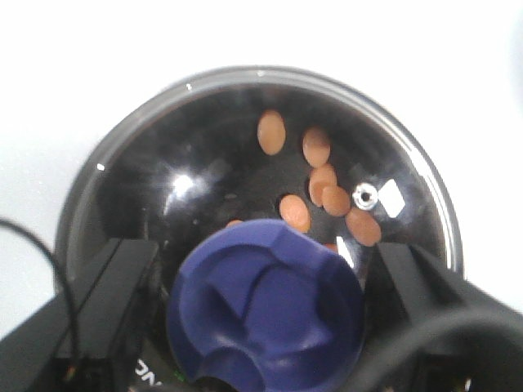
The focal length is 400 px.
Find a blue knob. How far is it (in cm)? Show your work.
Location: (265, 306)
Edge pixels: (168, 305), (362, 305)
Apparent size = 362 - 168 = 194 px
Real size: about 5.1 cm
Distance from the camera = focal length * real size / apparent size = 400 * 5.1 / 194 = 10.5 cm
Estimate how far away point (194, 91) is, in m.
0.208
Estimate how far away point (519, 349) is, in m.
0.076
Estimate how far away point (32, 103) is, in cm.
24.0
